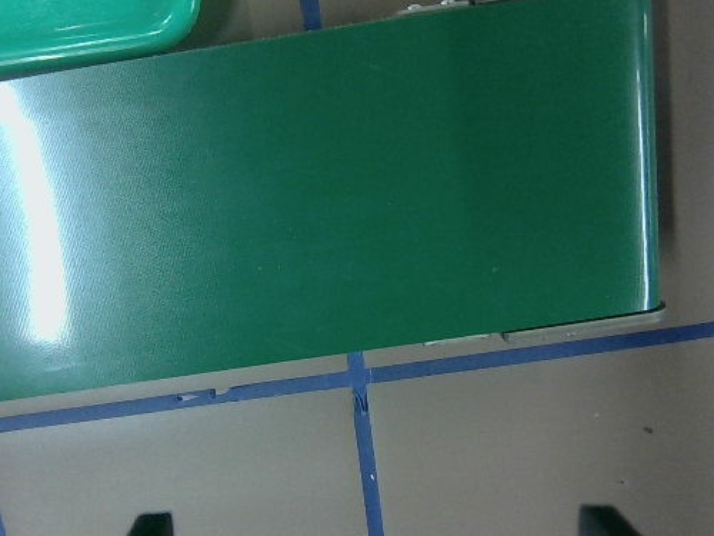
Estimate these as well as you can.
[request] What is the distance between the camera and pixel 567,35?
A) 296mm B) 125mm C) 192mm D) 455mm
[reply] A)
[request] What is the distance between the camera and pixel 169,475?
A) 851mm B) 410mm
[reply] B)
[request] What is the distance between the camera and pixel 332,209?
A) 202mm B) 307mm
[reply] B)
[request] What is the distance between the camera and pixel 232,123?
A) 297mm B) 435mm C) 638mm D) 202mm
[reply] A)
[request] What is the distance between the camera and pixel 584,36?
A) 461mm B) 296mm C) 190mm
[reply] B)
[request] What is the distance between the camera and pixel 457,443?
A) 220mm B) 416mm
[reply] B)
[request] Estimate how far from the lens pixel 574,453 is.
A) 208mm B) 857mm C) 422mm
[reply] C)
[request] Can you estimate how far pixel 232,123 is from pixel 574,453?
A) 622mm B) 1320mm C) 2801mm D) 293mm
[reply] D)
